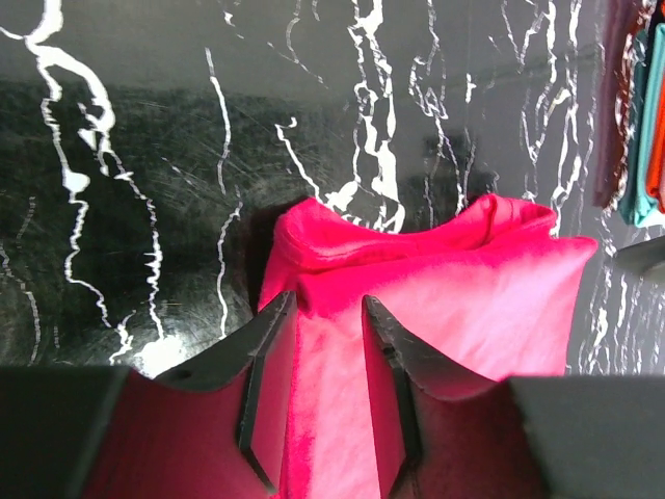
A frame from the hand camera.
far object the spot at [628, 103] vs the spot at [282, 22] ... The spot at [628, 103].
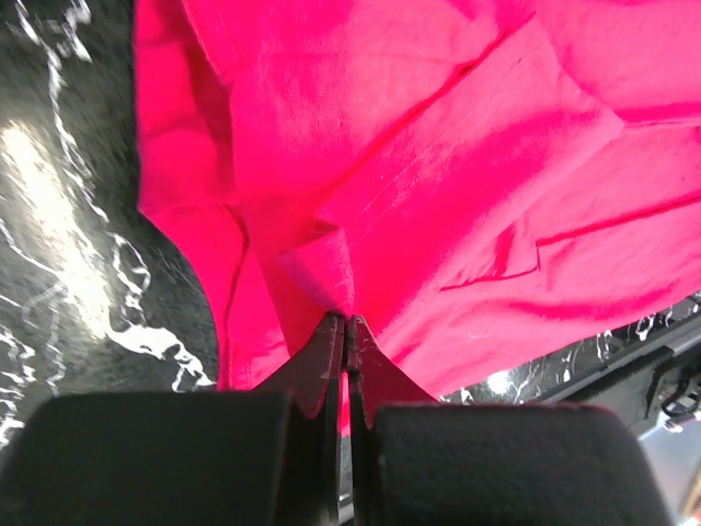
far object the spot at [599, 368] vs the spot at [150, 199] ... The spot at [599, 368].
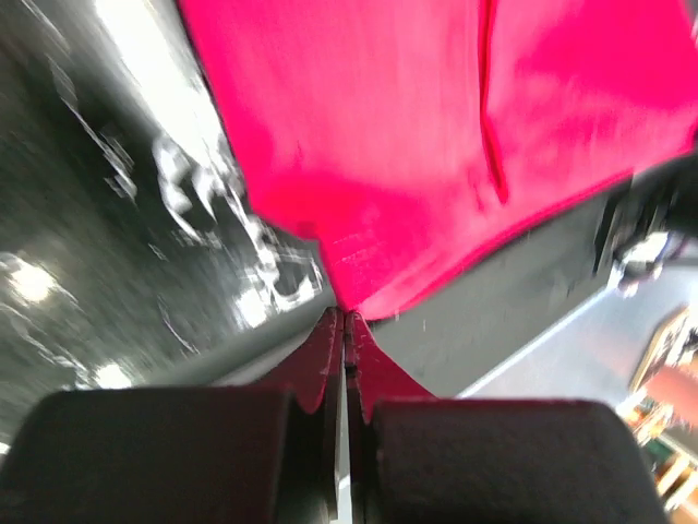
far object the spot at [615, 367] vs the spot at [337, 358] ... The spot at [615, 367].
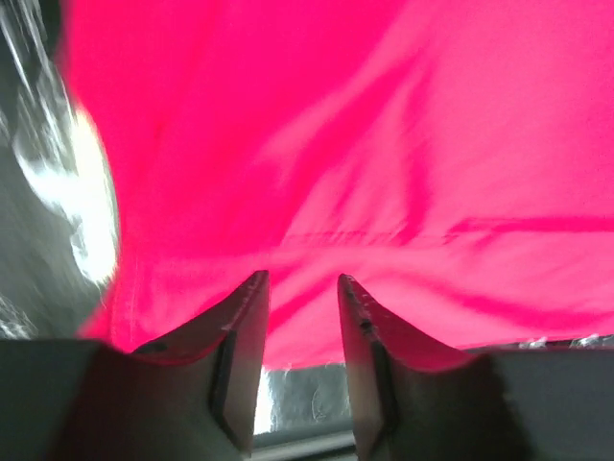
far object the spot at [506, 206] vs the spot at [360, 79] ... The spot at [506, 206].
